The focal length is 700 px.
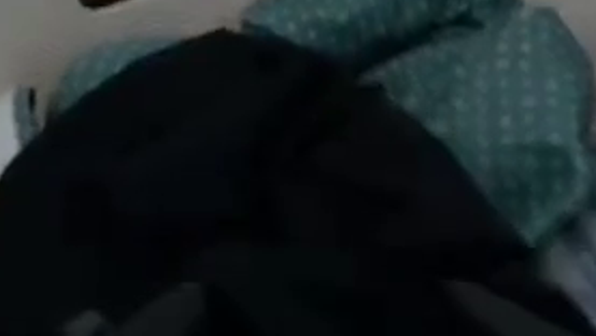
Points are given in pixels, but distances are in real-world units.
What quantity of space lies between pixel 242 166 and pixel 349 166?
0.113 ft

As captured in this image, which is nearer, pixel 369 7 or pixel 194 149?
pixel 194 149

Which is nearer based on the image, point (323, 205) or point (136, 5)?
point (323, 205)

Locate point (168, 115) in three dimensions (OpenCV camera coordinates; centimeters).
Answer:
(-4.6, -1.9, 24.8)

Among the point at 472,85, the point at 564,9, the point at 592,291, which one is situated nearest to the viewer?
the point at 592,291

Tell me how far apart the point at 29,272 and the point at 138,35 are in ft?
0.493

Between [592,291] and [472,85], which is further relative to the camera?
[472,85]

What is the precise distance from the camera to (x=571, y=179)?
0.230 m

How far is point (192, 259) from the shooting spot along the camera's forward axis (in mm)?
209

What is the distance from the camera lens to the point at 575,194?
0.228m

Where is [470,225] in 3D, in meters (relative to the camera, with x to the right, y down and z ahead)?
(0.050, 0.017, 0.208)

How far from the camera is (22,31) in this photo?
298 millimetres

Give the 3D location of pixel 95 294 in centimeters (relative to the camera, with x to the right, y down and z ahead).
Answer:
(-6.1, 3.8, 20.6)

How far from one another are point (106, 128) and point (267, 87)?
0.060m

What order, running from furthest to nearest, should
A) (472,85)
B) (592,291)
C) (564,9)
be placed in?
(564,9) → (472,85) → (592,291)

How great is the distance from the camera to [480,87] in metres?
0.256

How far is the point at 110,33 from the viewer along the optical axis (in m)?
0.319

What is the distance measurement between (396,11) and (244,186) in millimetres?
136

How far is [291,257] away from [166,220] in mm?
43

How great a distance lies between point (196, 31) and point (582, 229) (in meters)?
0.200

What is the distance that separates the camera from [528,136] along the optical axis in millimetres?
238

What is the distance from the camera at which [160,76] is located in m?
0.262

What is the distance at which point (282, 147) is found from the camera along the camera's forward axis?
0.767 feet
